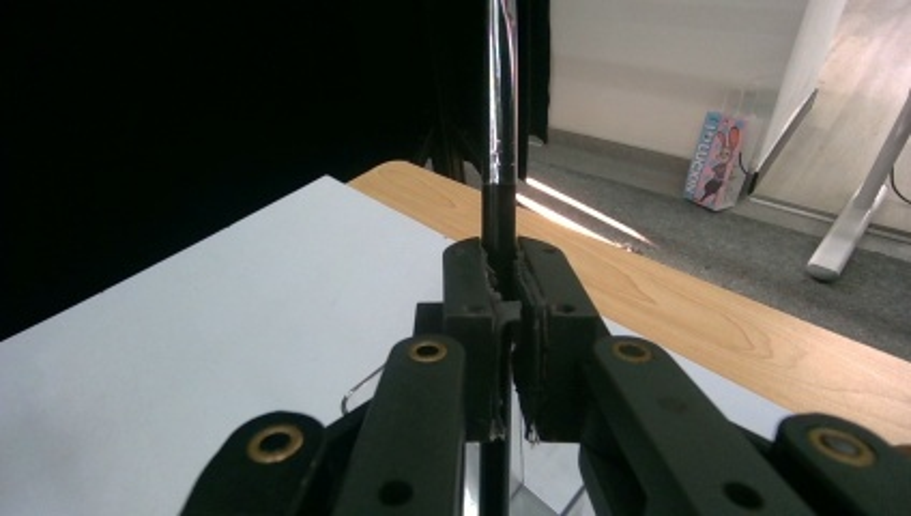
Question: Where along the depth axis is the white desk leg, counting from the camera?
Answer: It's 131 centimeters away.

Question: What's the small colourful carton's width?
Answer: About 16 centimeters, judging by the image.

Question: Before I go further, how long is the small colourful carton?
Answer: Looks like 28 centimeters.

